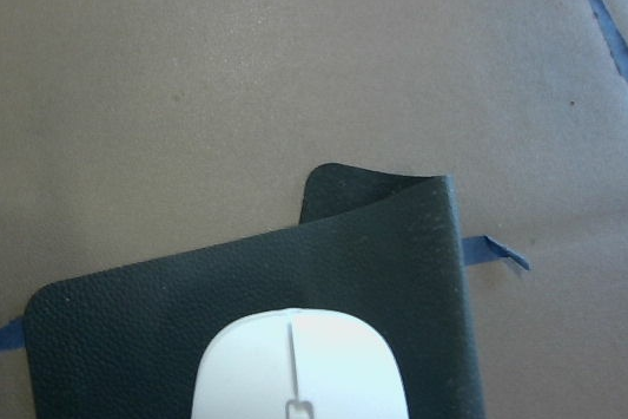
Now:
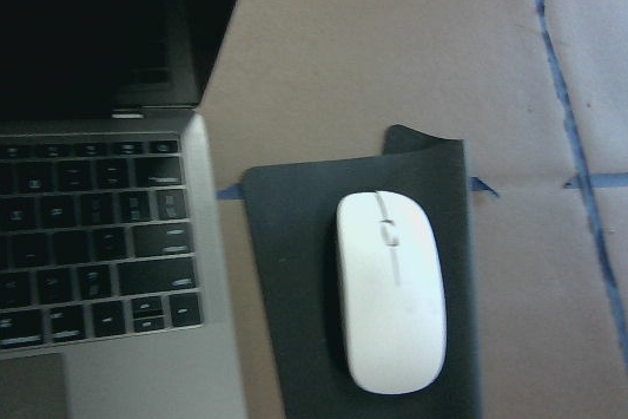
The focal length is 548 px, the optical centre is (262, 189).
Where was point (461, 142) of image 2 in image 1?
[443, 181]
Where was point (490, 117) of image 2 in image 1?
[501, 126]
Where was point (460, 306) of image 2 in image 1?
out of view
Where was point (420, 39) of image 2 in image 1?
[360, 13]
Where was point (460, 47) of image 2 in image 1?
[433, 16]
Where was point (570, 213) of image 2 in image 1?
out of view
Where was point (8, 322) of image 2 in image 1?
out of view
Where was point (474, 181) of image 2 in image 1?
[479, 244]
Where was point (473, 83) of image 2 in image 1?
[462, 72]
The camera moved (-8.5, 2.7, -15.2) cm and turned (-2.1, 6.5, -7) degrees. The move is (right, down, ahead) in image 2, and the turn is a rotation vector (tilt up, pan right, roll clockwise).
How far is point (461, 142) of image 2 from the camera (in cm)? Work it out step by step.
Match in image 1: (443, 181)
Lens distortion: small
Without the rotation = (443, 181) rotated by (2.1, -6.5, 7) degrees = (377, 179)
Parallax in x = 377 - 461 = -84 px
Pixels from centre = 377 - 262 = 115 px
Depth = (focal length · move right - pixels from centre · move ahead) / parallax = (548 · (-8.5) - 115 · (-15.2)) / (-84) = (-4658 - (-1748)) / (-84) = -2910 / (-84) = 34.6 cm
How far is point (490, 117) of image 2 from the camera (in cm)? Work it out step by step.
Match in image 1: (501, 126)
Lens distortion: small
Without the rotation = (501, 126) rotated by (2.1, -6.5, 7) degrees = (438, 134)
Parallax in x = 438 - 490 = -52 px
Pixels from centre = 438 - 262 = 176 px
Depth = (focal length · move right - pixels from centre · move ahead) / parallax = (548 · (-8.5) - 176 · (-15.2)) / (-52) = (-4658 - (-2675.2)) / (-52) = -1982.8 / (-52) = 38.1 cm
